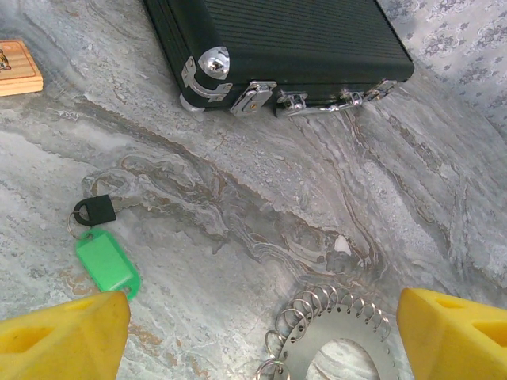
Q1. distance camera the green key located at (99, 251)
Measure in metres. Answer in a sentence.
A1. Along the camera's viewing axis, the green key located at (99, 251) is 0.185 metres out.

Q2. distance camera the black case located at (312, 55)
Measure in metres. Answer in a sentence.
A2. Along the camera's viewing axis, the black case located at (312, 55) is 0.263 metres out.

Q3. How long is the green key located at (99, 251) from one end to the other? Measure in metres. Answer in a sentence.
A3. The longest visible dimension of the green key located at (99, 251) is 0.049 metres.

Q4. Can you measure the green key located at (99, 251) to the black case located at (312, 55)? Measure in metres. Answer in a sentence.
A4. The segment joining the green key located at (99, 251) and the black case located at (312, 55) has a length of 0.221 metres.

